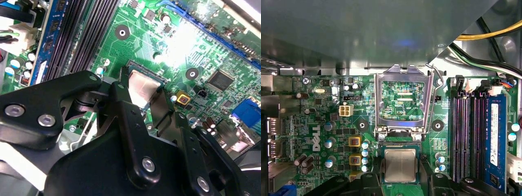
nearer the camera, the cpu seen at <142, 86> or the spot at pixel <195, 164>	spot at pixel <195, 164>
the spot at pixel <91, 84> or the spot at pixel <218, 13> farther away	spot at pixel <91, 84>
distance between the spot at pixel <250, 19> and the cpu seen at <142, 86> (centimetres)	9.4
